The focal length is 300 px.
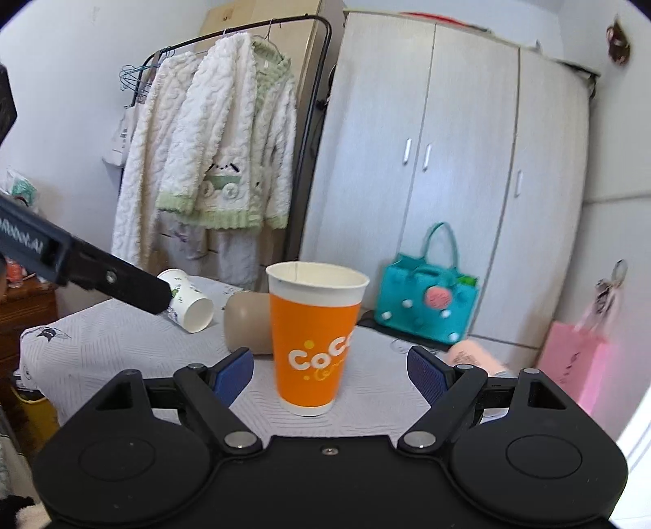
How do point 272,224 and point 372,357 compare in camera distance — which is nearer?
point 372,357

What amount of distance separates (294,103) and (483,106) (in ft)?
2.256

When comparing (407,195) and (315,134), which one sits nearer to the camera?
(407,195)

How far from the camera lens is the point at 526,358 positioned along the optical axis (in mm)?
1014

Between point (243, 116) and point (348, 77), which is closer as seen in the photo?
point (243, 116)

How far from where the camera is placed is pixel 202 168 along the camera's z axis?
71.1 cm

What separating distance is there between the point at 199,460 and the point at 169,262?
160.5cm

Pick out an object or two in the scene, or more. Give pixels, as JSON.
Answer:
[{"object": "rack", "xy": [309, 116]}]

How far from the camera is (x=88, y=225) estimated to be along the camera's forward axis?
43.21 inches

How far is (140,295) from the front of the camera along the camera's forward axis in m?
0.121

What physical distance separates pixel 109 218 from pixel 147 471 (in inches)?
63.00

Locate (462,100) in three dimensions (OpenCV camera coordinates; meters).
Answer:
(0.485, -0.654, 0.858)

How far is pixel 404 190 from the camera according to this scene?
99.0 centimetres

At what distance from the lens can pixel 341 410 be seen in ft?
0.954

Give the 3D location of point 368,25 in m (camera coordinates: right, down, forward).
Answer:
(0.157, -0.991, 0.837)

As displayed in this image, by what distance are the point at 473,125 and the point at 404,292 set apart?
0.654m

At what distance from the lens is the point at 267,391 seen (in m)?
0.298

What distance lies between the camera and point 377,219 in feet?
3.393
